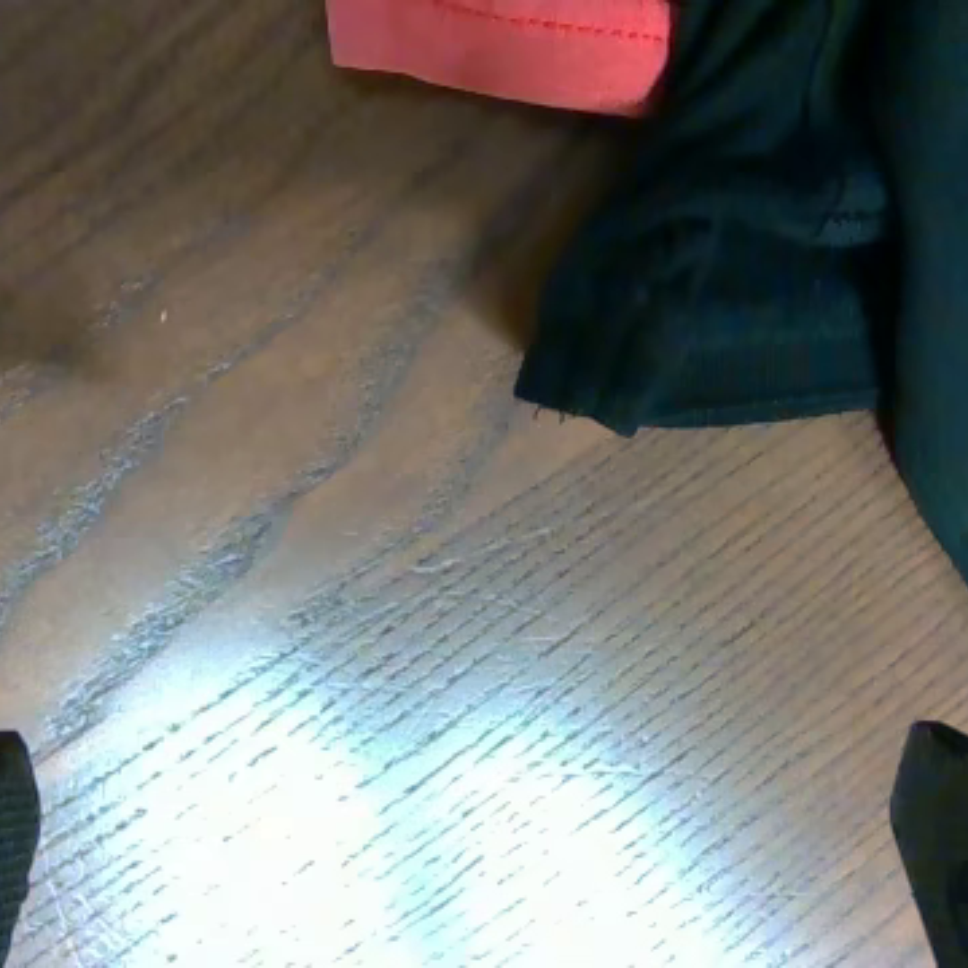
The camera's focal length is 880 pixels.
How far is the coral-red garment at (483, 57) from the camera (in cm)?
14.4
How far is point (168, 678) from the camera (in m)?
0.164
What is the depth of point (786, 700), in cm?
19.0
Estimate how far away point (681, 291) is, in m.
0.142
